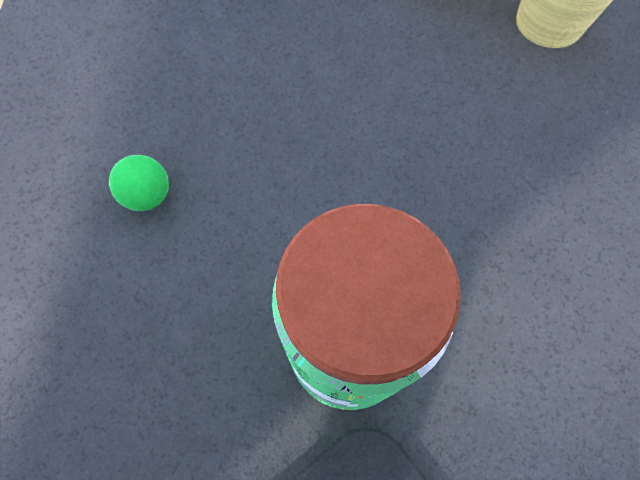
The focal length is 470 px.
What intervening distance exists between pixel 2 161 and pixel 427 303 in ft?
1.16

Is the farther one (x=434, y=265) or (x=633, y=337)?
(x=633, y=337)

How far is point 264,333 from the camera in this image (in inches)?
12.32

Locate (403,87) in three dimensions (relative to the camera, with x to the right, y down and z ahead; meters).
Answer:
(0.070, -0.128, 0.392)

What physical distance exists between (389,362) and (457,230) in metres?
0.20

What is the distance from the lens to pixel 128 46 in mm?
410

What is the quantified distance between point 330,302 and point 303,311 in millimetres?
11

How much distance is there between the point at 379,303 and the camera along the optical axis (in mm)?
176

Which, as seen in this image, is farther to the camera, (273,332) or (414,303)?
(273,332)

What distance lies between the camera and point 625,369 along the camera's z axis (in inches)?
11.94

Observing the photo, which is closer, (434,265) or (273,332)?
(434,265)

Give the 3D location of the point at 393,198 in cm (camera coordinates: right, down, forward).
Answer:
(5.5, -3.1, 35.2)

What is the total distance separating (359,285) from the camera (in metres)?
0.18

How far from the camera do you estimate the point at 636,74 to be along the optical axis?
397 millimetres

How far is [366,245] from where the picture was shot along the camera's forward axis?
0.608 feet

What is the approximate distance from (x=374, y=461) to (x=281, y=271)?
0.513ft

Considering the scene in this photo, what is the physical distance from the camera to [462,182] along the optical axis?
0.36m
